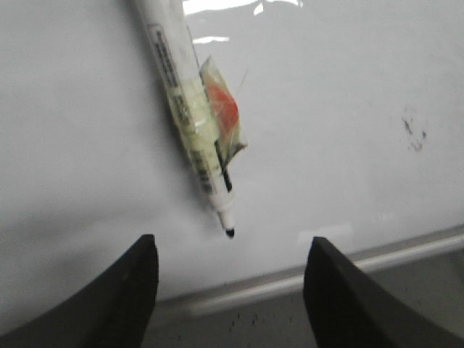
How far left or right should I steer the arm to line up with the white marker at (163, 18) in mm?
Looks like 24 millimeters to the left.

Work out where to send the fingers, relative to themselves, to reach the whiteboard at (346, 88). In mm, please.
About 58 millimeters to the right, 42 millimeters up and 80 millimeters forward.

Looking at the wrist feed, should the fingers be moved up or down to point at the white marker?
Move up in the image.

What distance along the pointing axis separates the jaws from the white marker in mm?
Still 40 millimeters.

